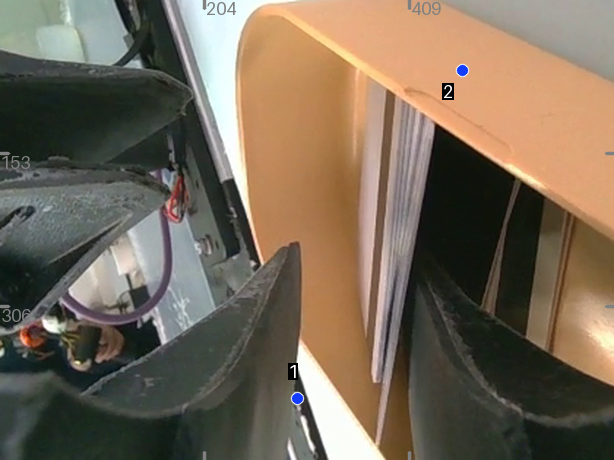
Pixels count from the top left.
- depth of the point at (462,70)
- 4.2 inches
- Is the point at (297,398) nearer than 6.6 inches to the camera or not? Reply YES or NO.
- NO
